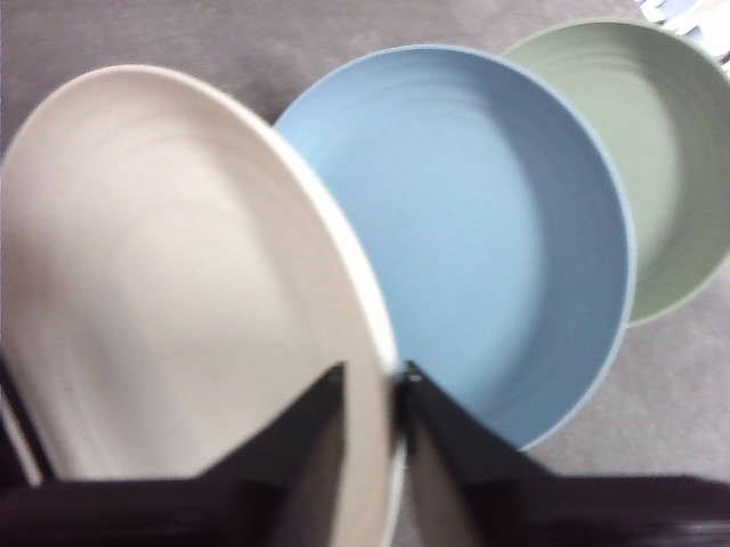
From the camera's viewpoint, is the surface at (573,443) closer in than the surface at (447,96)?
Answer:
nope
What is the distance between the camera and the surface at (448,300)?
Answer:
10.0 inches
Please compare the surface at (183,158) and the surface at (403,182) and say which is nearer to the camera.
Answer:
the surface at (183,158)
